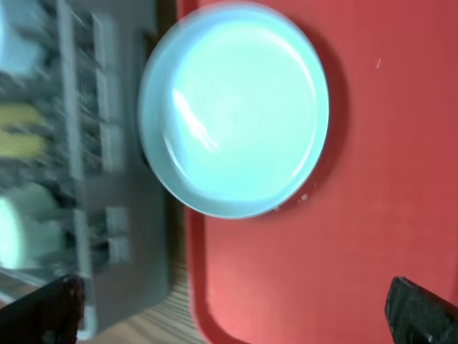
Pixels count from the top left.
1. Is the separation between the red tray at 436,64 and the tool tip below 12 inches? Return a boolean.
True
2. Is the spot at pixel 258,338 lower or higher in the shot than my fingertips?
Lower
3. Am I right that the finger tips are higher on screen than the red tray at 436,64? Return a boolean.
False
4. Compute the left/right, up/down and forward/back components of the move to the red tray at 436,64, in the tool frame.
5.6 inches right / 2.0 inches up / 6.4 inches forward
